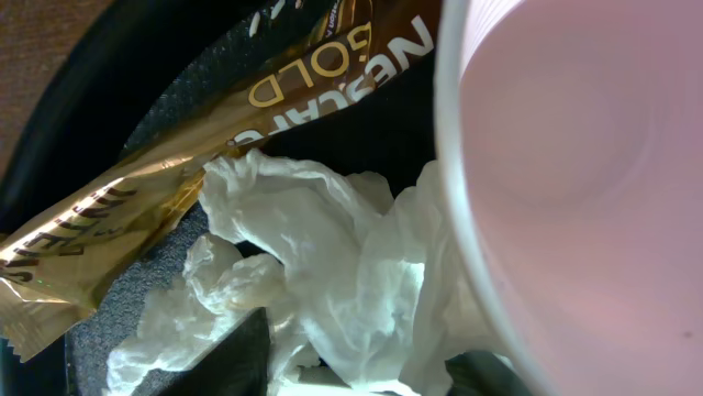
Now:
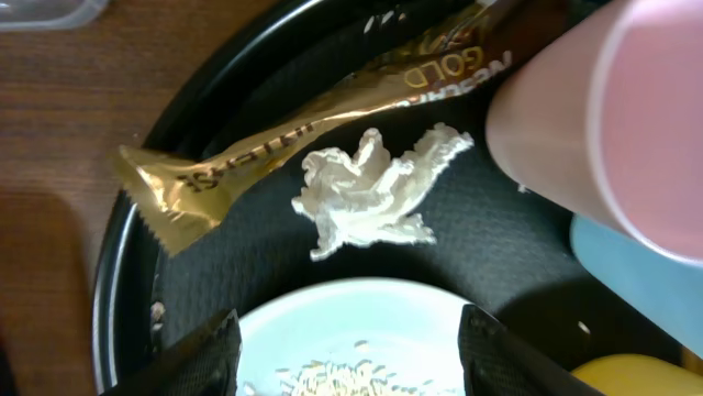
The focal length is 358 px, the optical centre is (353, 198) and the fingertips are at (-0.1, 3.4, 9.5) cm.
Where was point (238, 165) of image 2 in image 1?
[38, 250]
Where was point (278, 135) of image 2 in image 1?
[71, 207]
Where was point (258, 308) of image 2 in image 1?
out of view
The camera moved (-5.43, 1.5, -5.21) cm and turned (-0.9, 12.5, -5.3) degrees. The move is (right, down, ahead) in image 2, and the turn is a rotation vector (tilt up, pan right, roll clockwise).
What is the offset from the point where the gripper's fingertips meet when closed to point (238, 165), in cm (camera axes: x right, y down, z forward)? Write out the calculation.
In image 1: (38, 250)
Lens distortion: small
With the camera's turn undone = (38, 250) rotated by (0.9, -12.5, 5.3) degrees = (-141, 216)
Parallax in x = -141 - 238 = -379 px
Pixels from centre = -141 - 353 = -494 px
Depth = (focal length × move right - pixels from centre × move ahead) / parallax = (358 × (-5.43) - (-494) × (-5.21)) / (-379) = (-1943.94 - 2573.74) / (-379) = -4517.68 / (-379) = 11.9 cm
Right of the camera = (x - centre x) × depth / focal length = (238 - 353) × 11.9 / 358 = -3.8 cm
Down from the camera = (y - centre y) × depth / focal length = (165 - 198) × 11.9 / 358 = -1.1 cm
Offset = (right, down, depth) - fingertips = (-3.8, -1.1, 11.9) - (-0.1, 3.4, 9.5) = (-3.7, -4.5, 2.4) cm
Would closing now pinch that exact spot? no
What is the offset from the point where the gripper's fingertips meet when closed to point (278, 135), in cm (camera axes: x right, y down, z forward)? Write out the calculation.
In image 1: (71, 207)
Lens distortion: small
With the camera's turn undone = (71, 207) rotated by (0.9, -12.5, 5.3) degrees = (-84, 166)
Parallax in x = -84 - 278 = -362 px
Pixels from centre = -84 - 353 = -437 px
Depth = (focal length × move right - pixels from centre × move ahead) / parallax = (358 × (-5.43) - (-437) × (-5.21)) / (-362) = (-1943.94 - 2276.77) / (-362) = -4220.71 / (-362) = 11.7 cm
Right of the camera = (x - centre x) × depth / focal length = (278 - 353) × 11.7 / 358 = -2.5 cm
Down from the camera = (y - centre y) × depth / focal length = (135 - 198) × 11.7 / 358 = -2.1 cm
Offset = (right, down, depth) - fingertips = (-2.5, -2.1, 11.7) - (-0.1, 3.4, 9.5) = (-2.4, -5.5, 2.2) cm
Would closing now pinch that exact spot? no
